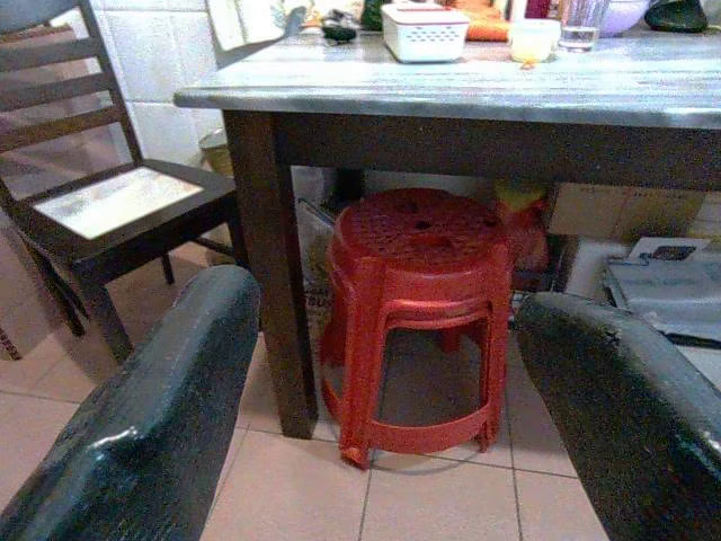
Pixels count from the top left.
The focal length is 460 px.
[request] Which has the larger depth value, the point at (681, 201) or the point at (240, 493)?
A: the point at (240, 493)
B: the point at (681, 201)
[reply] B
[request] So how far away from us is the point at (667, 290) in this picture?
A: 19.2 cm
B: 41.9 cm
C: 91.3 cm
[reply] C
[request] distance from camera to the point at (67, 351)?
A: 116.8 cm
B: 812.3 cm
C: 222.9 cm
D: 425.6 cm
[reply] A
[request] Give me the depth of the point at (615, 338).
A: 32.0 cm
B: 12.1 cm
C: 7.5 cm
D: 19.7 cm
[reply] C
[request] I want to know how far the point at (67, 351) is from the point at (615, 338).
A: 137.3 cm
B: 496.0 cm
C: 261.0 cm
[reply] A
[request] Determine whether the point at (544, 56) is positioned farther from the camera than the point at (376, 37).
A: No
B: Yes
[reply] A
